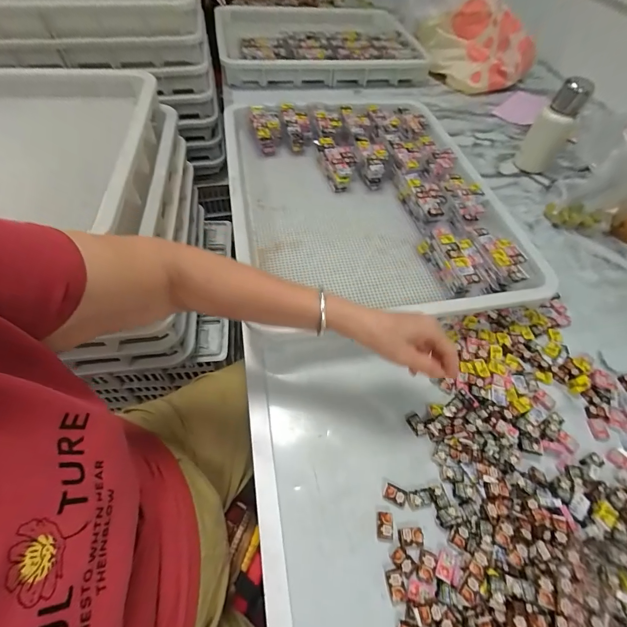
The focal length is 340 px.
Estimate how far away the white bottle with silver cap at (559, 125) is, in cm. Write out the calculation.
Opposite edges: (584, 77), (524, 172)
Real span ~ 25.2 cm
Span in pixels = sqrt((584 - 524)**2 + (172 - 77)**2) = 112 px
Depth = focal length * real span / span in pixels = 340 * 25.2 / 112 = 76.5 cm
